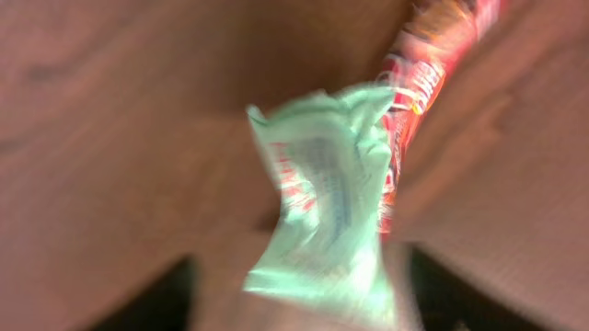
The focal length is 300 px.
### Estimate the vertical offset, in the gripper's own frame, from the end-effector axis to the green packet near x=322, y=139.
2.4 cm up

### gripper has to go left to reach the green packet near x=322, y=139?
no

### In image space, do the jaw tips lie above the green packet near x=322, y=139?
no

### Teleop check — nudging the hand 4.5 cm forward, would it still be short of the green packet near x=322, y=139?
yes

